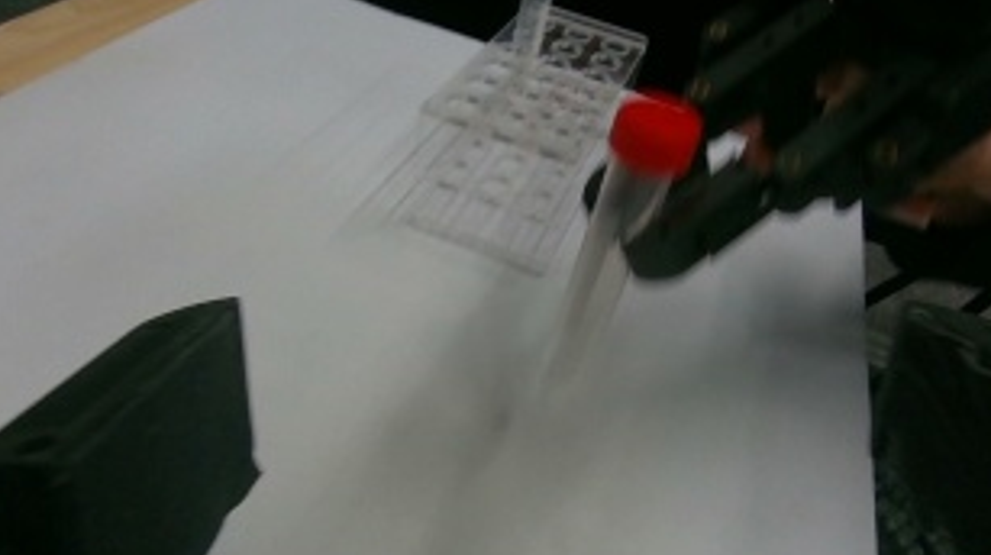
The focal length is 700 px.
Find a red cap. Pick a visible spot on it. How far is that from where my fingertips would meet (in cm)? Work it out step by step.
Where the fingertips would meet: pixel (556, 354), depth ≈ 11.4 cm
Red cap: pixel (656, 127), depth ≈ 17.1 cm
Ahead = object depth − fingertip depth = 17.1 − 11.4 = 5.7 cm
Right of the fingertips ≈ 2.9 cm
Down from the fingertips ≈ -5.2 cm
Total distance = √(ahead² + right² + down²) = √(5.7² + 2.9² + (-5.2)²) = 8.2 cm
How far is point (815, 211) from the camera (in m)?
0.460
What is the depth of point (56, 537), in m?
0.063
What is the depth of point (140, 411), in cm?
7.1
